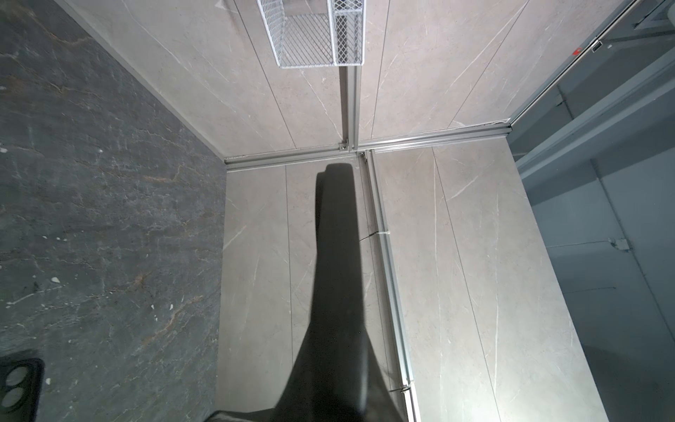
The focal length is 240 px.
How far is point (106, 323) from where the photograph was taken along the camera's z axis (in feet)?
1.12

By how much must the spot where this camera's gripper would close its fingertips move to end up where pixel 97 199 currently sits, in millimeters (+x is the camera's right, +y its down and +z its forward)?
(-353, -51, 254)

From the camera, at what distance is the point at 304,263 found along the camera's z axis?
72.1 cm

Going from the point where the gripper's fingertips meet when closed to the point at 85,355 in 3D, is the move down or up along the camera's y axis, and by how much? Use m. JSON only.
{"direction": "down", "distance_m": 0.141}

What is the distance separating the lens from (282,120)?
2.140ft

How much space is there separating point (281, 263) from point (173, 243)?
0.31 m

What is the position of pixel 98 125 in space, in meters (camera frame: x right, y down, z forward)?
(-0.366, -0.107, 0.362)

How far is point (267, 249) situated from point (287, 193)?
0.18m

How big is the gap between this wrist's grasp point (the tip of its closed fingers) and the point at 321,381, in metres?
0.05

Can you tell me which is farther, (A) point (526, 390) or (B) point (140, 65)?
(A) point (526, 390)

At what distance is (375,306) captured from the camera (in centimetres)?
66.8

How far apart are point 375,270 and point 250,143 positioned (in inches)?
20.65

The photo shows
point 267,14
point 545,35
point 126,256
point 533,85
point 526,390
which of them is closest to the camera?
point 267,14

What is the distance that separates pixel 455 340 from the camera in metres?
0.63

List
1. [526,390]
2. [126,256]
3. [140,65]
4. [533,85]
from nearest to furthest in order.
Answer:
[126,256], [140,65], [526,390], [533,85]

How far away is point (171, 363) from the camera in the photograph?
0.45 m

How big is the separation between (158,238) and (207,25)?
373 millimetres

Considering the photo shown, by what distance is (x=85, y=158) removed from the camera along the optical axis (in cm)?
33.8

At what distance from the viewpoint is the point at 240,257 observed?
736 millimetres

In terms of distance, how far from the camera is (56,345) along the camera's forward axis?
0.926 feet

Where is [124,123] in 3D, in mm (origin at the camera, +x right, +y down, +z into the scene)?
(-367, -124, 408)

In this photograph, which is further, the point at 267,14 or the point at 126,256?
the point at 126,256

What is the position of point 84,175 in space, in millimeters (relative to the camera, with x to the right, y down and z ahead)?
(-357, -32, 333)

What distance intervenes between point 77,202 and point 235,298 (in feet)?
1.54

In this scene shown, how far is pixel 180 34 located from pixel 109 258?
0.36 meters

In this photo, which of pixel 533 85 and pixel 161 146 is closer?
pixel 161 146

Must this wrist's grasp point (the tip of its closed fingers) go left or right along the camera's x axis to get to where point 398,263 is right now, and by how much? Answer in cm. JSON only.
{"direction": "right", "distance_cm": 18.2}
